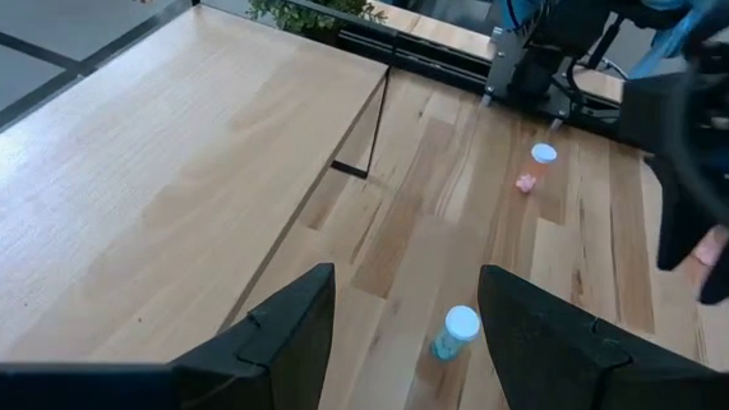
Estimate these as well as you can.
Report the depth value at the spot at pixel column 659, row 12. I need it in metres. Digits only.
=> 0.451
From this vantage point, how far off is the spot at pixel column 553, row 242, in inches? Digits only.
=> 18.1
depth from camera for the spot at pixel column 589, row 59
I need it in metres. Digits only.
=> 0.572
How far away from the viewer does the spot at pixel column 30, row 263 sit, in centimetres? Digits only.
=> 21.9
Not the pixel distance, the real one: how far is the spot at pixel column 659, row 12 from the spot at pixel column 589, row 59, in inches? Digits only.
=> 4.8
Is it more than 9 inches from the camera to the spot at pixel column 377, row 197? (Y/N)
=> Y.
